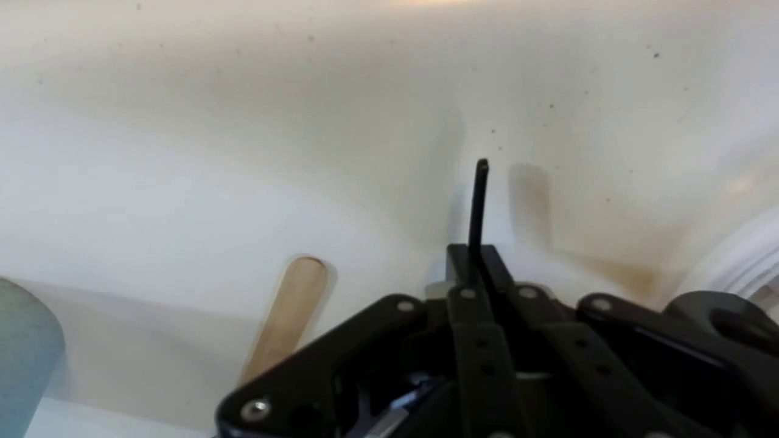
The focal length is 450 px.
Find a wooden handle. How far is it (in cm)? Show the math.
Pixel: (304, 283)
Edges: (268, 317), (302, 332)
Apparent span = sqrt((302 - 268)**2 + (332 - 317)**2) = 37 px
Real span ~ 1.5 cm
Distance from the camera = focal length * real span / apparent span = 450 * 1.5 / 37 = 18.2 cm
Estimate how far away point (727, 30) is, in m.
0.149
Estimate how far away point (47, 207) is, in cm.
14.6
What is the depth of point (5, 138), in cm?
13.3
